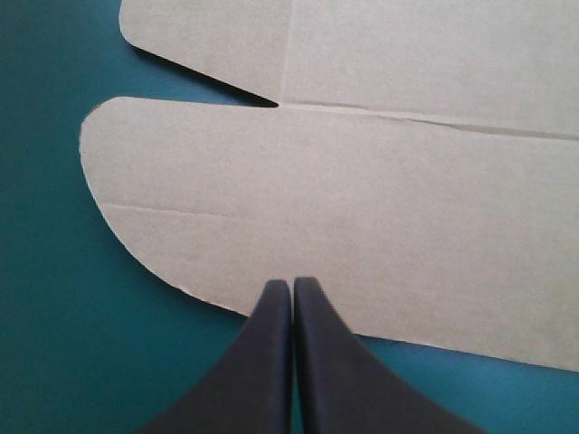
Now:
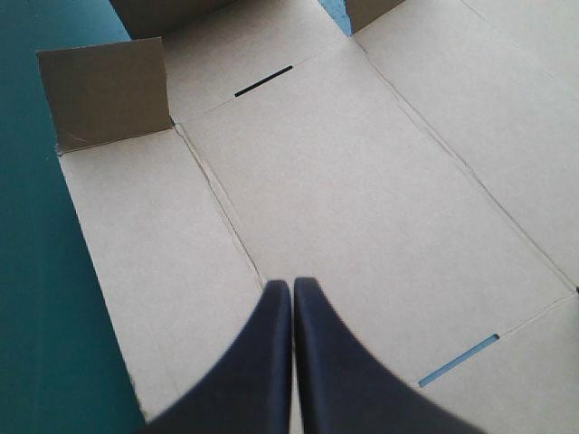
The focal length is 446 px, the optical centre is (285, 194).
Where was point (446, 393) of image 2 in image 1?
[481, 286]
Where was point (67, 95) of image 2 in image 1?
out of view
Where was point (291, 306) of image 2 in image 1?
on the gripper
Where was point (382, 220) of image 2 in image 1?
[392, 49]
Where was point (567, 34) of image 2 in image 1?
out of view
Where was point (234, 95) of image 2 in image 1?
out of view
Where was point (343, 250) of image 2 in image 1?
[335, 96]
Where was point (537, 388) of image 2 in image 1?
out of view
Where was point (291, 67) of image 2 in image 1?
out of view
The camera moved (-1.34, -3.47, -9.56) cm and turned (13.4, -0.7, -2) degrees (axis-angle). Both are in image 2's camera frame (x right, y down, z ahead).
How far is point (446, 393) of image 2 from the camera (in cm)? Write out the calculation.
In image 1: (481, 286)
Lens distortion: small
Without the rotation = (481, 286) rotated by (-13.4, 0.7, 2) degrees = (499, 411)
Shift in x = 499 − 446 = 53 px
Pixels from centre = 499 − 285 = 214 px
Depth = (focal length × move right − pixels from centre × move ahead) ÷ shift = (446 × (-1.34) − 214 × (-9.56)) ÷ 53 = (-597.64 − (-2045.84)) ÷ 53 = 1448.2 ÷ 53 = 27.3 cm
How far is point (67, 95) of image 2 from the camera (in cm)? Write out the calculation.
In image 1: out of view, so can't triangulate
Depth by eye ≈ 33.1 cm
